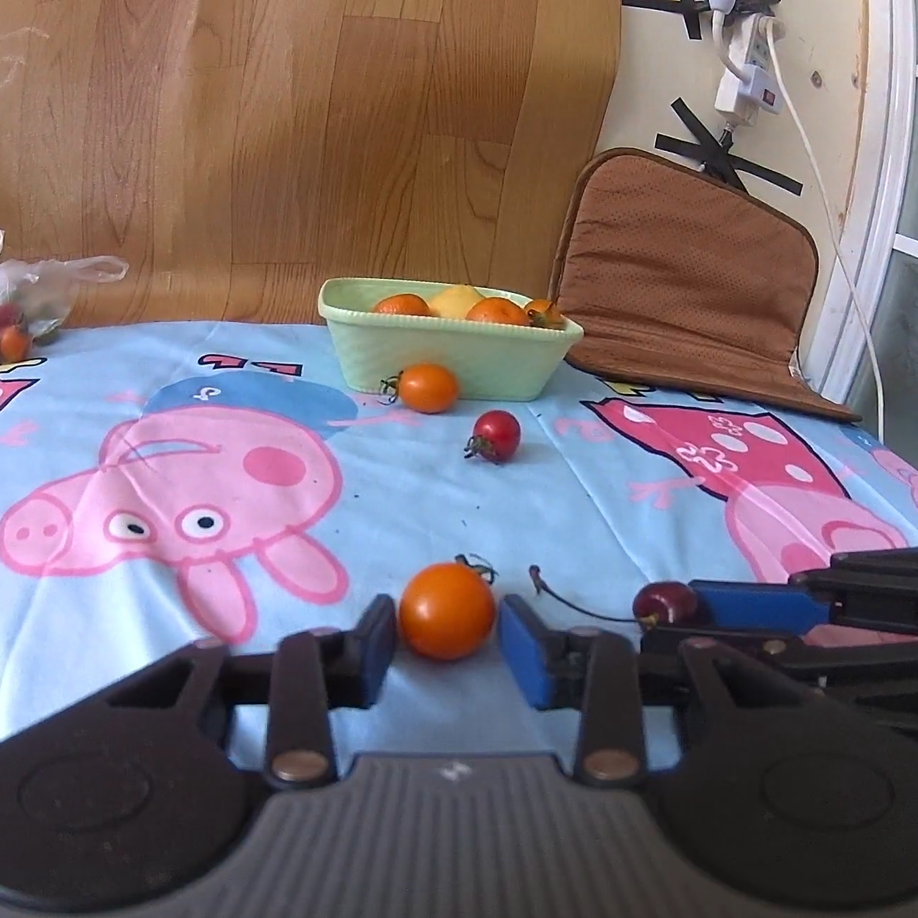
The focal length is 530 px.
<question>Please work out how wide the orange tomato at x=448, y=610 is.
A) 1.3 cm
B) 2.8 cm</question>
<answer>B</answer>
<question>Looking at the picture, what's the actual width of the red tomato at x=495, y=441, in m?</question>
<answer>0.024 m</answer>
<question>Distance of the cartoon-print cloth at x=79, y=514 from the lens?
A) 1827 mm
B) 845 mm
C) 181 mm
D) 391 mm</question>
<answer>C</answer>
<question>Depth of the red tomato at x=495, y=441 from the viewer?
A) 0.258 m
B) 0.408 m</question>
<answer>A</answer>
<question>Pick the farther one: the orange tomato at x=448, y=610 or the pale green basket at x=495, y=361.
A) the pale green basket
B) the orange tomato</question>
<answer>A</answer>
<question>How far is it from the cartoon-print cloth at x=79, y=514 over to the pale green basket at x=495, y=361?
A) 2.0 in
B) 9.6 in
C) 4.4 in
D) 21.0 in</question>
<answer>B</answer>
